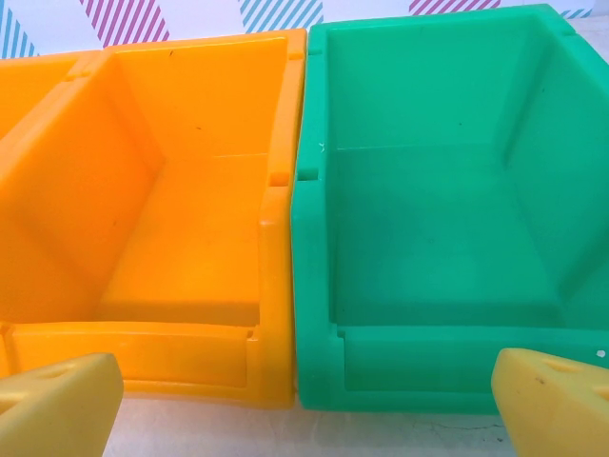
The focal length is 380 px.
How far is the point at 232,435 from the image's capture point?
0.147 meters

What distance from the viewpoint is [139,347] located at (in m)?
0.130

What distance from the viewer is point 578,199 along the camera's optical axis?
15.0 centimetres

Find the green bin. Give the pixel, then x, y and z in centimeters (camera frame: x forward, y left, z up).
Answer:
(438, 190), at (21.5, -8.0, 2.2)

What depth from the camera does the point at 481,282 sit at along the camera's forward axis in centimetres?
17.4

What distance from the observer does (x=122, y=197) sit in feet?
0.696

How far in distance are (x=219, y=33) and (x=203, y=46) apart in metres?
0.243

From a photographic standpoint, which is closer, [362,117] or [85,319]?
[85,319]

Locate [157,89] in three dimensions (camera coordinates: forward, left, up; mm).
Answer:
(222, 85, 84)

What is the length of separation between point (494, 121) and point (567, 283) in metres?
0.107

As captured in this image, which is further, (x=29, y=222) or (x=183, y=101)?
(x=183, y=101)

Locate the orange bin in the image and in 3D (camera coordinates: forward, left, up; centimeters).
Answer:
(181, 190), at (24.1, 7.7, 2.5)

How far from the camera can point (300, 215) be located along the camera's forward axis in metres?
0.111

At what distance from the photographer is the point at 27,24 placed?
16.72 inches

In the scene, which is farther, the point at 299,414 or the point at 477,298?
the point at 477,298

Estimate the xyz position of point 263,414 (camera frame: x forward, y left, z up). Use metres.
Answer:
(0.151, 0.015, -0.075)

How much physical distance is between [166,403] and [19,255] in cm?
8.4

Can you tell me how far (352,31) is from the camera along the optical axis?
0.193m
